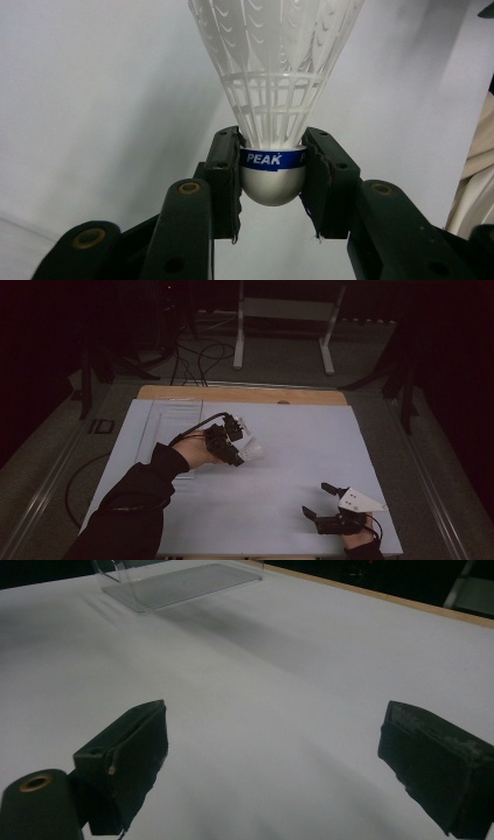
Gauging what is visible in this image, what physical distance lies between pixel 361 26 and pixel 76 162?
0.293 m

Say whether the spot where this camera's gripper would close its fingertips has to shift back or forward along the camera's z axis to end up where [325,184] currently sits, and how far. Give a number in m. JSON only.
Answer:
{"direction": "back", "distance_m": 0.035}

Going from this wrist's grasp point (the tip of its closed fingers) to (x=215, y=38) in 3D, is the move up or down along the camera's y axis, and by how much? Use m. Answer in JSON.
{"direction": "up", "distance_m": 0.037}

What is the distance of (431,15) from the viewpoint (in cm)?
25.6

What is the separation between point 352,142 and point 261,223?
0.112 meters

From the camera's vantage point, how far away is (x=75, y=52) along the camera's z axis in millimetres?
222

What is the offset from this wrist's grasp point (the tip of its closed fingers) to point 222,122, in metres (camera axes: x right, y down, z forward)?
(-0.032, -0.021, 0.115)

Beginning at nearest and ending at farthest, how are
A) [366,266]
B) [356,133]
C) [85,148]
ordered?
1. [366,266]
2. [85,148]
3. [356,133]

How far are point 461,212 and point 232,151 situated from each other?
0.315 metres

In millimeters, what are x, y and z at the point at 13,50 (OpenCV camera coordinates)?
(-202, -77, 218)

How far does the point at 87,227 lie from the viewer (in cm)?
6.0

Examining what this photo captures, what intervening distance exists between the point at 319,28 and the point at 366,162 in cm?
19.6

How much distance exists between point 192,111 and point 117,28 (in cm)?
10.2

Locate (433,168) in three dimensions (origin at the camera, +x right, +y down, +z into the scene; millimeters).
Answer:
(181, 28, 241)

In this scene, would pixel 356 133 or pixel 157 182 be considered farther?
pixel 356 133

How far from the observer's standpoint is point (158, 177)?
0.218 m

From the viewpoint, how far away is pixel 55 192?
20.9 centimetres

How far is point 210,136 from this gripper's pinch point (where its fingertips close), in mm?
121

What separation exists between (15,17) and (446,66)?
407 millimetres

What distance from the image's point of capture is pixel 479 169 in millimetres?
282

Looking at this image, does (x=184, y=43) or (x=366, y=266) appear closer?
(x=366, y=266)

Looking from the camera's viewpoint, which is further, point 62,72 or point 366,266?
point 62,72

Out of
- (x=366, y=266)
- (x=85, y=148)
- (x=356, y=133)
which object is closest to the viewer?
(x=366, y=266)

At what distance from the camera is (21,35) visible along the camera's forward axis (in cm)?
21.9

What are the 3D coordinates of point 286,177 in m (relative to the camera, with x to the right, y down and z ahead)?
(0.014, 0.013, 0.089)

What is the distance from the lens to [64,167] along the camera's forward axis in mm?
212

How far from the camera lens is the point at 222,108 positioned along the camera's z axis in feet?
0.749
